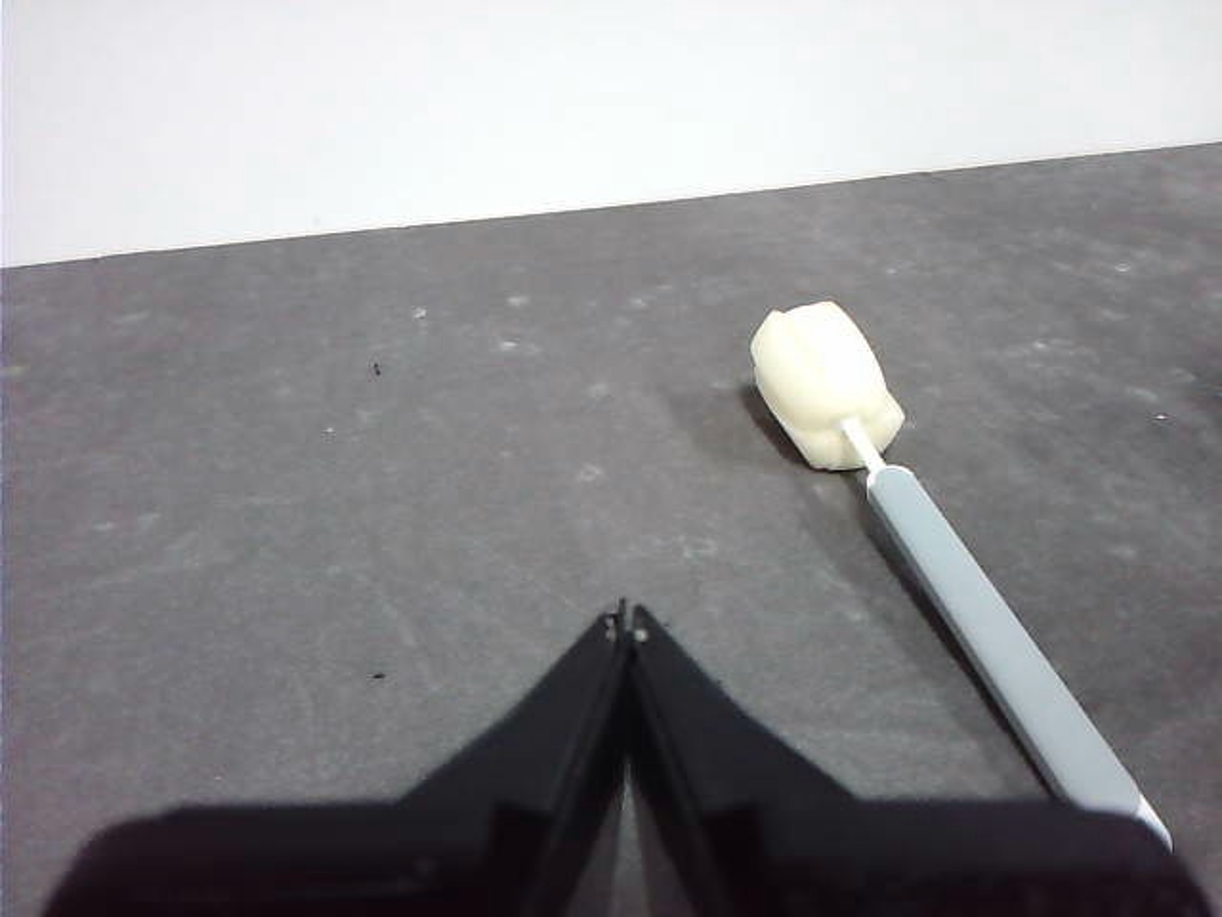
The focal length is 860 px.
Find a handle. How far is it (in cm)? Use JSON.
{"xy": [1075, 759], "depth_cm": 24.1}
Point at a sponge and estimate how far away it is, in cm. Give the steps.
Pixel: (821, 381)
Edges: (773, 412), (874, 359)
Size in pixels = √((874 − 773)² + (412 − 359)²) = 114 px
Physical size ≈ 5.0 cm
Distance from the camera = focal length × physical size / size in pixels = 860 × 5.0 / 114 = 37.7 cm
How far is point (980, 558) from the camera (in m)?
0.34
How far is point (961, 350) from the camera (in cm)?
49.7
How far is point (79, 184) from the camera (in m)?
0.65
